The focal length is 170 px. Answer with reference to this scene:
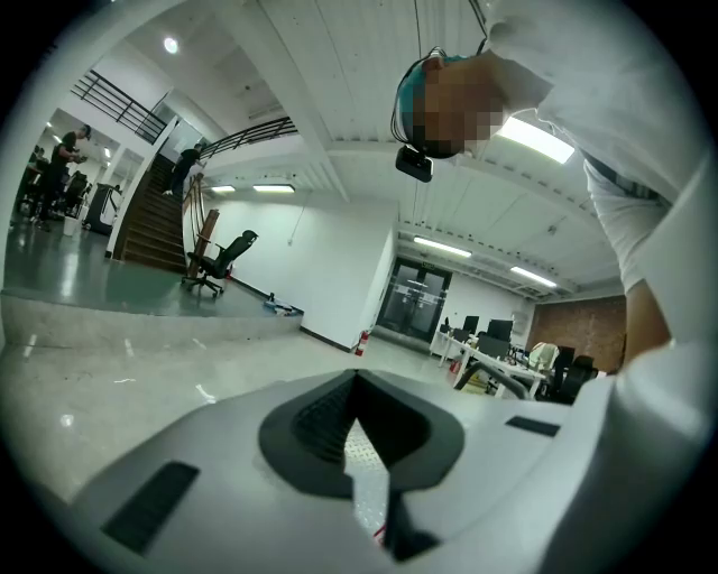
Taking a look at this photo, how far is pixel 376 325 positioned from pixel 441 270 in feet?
7.880

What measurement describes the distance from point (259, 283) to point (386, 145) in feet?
11.041

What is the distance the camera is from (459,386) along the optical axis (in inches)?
27.33

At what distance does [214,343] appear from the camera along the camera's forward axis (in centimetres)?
136.0

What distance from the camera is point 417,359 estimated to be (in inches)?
145.51

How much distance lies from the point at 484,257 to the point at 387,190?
2901 millimetres

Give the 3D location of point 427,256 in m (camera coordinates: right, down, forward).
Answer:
(1.947, -0.881, 4.506)

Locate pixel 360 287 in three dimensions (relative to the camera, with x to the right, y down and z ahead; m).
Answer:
(0.038, 0.001, 2.839)

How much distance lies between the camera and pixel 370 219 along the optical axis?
2.943 metres

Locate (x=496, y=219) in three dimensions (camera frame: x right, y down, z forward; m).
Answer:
(2.244, -1.116, 2.200)

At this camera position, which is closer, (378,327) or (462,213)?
(462,213)

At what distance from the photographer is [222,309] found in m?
1.627

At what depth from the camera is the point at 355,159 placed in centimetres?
213.7

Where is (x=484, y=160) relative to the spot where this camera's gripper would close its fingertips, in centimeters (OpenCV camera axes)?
(140.1, -147.9, 126.5)

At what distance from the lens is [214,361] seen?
1124mm

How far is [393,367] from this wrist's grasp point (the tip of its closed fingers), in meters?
2.969

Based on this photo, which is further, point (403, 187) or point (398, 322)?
point (398, 322)

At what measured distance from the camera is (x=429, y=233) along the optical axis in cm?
338.5

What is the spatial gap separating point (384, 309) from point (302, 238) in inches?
112.46

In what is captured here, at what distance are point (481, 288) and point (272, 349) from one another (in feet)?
17.251

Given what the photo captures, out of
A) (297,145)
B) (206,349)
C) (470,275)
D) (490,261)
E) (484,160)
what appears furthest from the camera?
(470,275)

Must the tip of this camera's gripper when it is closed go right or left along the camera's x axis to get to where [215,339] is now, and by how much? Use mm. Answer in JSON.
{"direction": "left", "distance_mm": 1470}

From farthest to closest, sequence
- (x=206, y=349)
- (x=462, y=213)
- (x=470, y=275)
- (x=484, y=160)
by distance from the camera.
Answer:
1. (x=470, y=275)
2. (x=462, y=213)
3. (x=484, y=160)
4. (x=206, y=349)

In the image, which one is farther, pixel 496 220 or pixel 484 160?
pixel 496 220

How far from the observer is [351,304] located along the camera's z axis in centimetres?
283.7

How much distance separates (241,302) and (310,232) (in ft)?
5.856

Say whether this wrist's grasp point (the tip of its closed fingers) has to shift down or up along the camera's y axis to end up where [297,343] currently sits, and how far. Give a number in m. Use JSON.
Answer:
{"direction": "down", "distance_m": 0.773}
